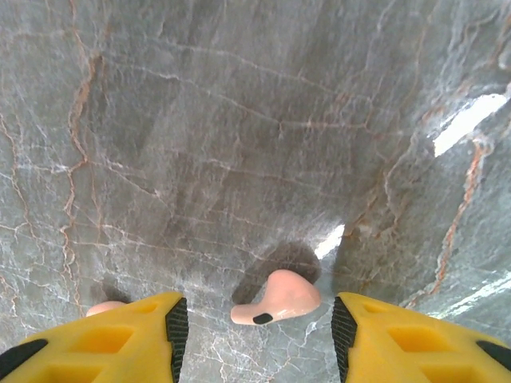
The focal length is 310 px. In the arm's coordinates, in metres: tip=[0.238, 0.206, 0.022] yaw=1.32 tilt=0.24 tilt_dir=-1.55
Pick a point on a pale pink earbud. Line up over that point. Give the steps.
Pale pink earbud: pixel (290, 297)
Going straight down, the gripper lands at: (259, 306)
Gap right in the picture: about 0.008 m
Gap up in the picture: about 0.005 m
Picture right, in the arm's axes = (cos(yaw), sin(yaw)) = (cos(1.32), sin(1.32)) = (0.248, 0.969)
Picture up, in the arm's axes = (-sin(yaw), cos(yaw)) = (-0.969, 0.248)
Move = gap right * picture right + gap up * picture up = 0.008 * (0.248, 0.969) + 0.005 * (-0.969, 0.248) = (-0.003, 0.009) m
Target = tip + move = (0.238, 0.206) + (-0.003, 0.009) = (0.235, 0.215) m
Length of the move = sqrt((-0.003)^2 + 0.009^2) = 0.009 m
Lined up to begin with (within 0.02 m)? 0.009 < 0.02, so yes
